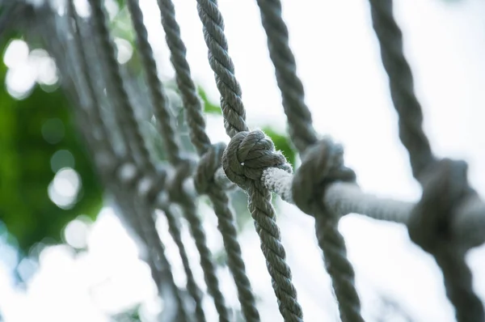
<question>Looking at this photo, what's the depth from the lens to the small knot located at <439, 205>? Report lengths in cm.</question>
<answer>Maybe 47.5 cm.</answer>
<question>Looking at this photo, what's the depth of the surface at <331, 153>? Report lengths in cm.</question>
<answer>Maybe 56.6 cm.</answer>
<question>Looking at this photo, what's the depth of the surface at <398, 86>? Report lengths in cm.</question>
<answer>Maybe 51.1 cm.</answer>
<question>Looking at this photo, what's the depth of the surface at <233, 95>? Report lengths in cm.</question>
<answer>Maybe 67.2 cm.</answer>
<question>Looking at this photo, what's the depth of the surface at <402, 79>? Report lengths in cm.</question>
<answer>Maybe 50.9 cm.</answer>
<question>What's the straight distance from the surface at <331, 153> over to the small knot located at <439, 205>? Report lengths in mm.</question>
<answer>roughly 110 mm</answer>
